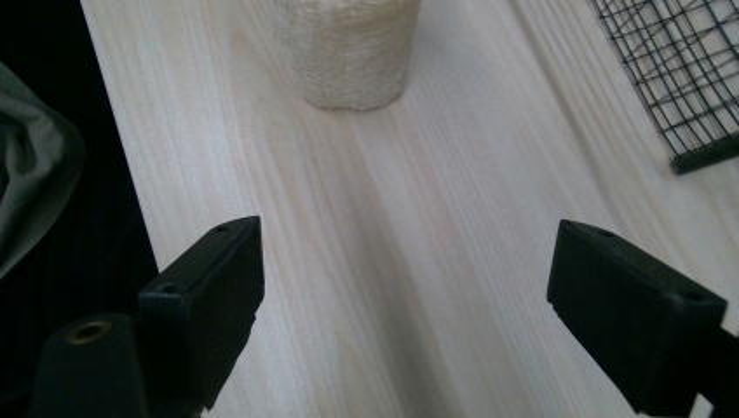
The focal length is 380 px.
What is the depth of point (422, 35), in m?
0.191
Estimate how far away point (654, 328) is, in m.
0.065
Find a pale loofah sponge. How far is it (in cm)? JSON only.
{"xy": [347, 37], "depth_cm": 13.1}
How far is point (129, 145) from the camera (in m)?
0.182
